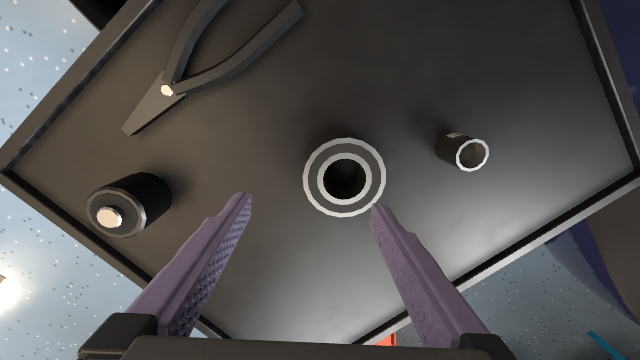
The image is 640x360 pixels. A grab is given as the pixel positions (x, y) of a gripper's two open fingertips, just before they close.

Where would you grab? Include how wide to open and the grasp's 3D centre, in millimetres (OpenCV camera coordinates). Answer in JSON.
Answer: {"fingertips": [[440, 172], [465, 123]], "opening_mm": 49, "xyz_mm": [124, -30, 229]}

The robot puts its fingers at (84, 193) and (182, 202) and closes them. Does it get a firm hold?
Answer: Yes

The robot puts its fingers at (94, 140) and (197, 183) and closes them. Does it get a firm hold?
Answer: No

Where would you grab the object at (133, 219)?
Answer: [[106, 170], [160, 231]]

